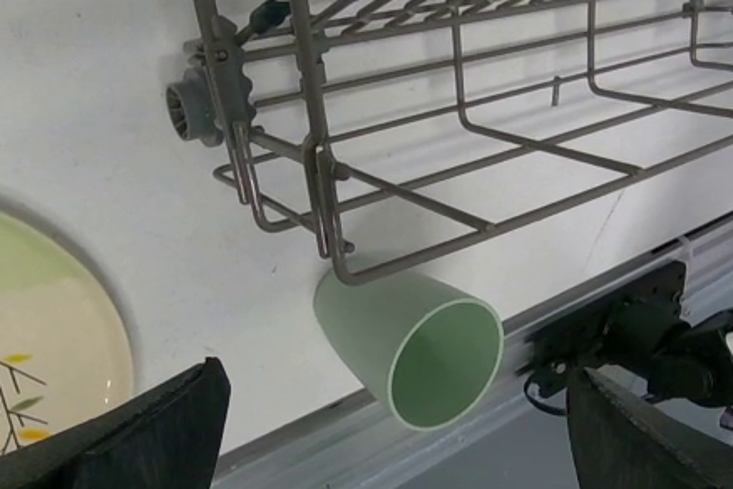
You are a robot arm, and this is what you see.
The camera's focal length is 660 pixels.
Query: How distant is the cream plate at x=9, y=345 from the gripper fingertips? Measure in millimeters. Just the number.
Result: 247
